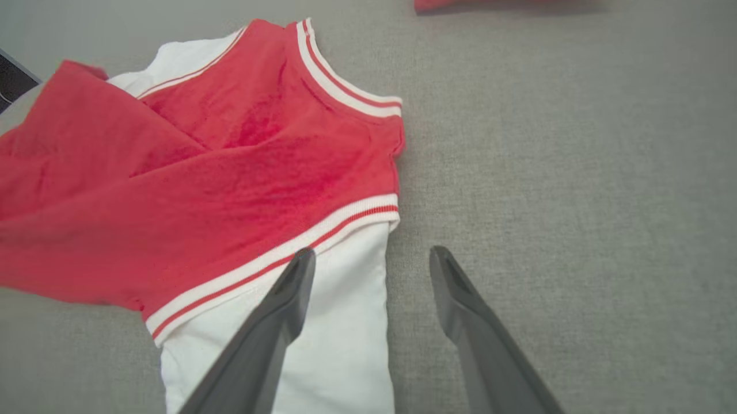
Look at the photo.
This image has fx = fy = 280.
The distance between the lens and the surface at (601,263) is 126 millimeters.
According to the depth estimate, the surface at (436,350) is 130 millimeters from the camera.
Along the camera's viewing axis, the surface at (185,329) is 150 millimeters out.
